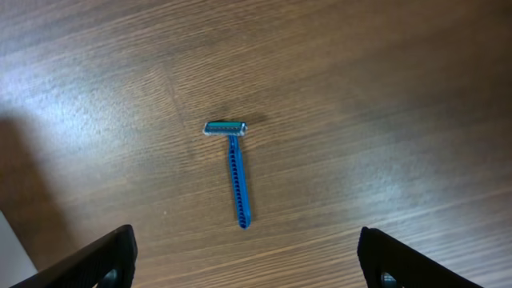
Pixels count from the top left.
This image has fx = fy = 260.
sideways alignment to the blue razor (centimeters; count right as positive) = -1.8
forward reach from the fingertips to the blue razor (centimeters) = 14.2
